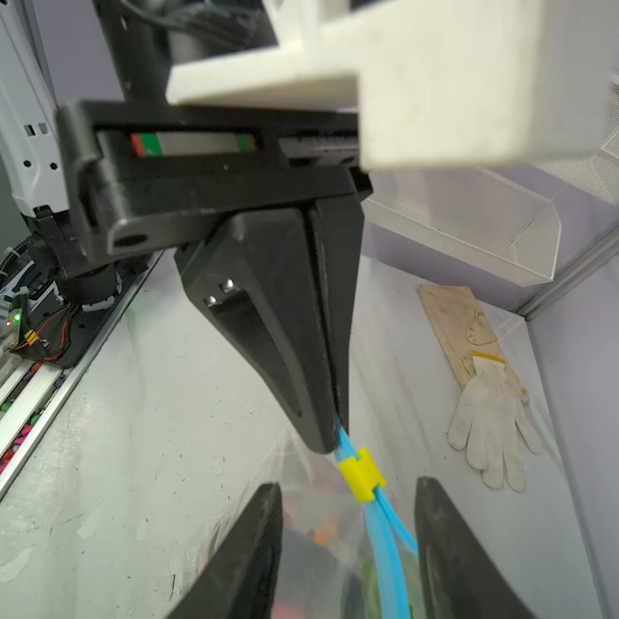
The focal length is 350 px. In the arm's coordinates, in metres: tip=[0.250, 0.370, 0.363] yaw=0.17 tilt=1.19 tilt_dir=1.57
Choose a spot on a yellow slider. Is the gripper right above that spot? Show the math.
Yellow slider: pixel (360, 476)
Where the gripper would land: (209, 578)
Offset right in the image ≈ 0.014 m
Offset up in the image ≈ 0.010 m
Image right, in the arm's axes = (cos(yaw), sin(yaw)) = (cos(0.17), sin(0.17)) = (0.986, 0.169)
Image up, in the arm's axes = (-sin(yaw), cos(yaw)) = (-0.169, 0.986)
Move = offset right * image right + offset up * image up = 0.014 * (0.986, 0.169) + 0.010 * (-0.169, 0.986) = (0.012, 0.012) m
New position = tip + move = (0.250, 0.370) + (0.012, 0.012) = (0.262, 0.382) m
Length of the move = sqrt(0.012^2 + 0.012^2) = 0.017 m
Lined up (within 0.02 m)? 0.017 < 0.02, so yes
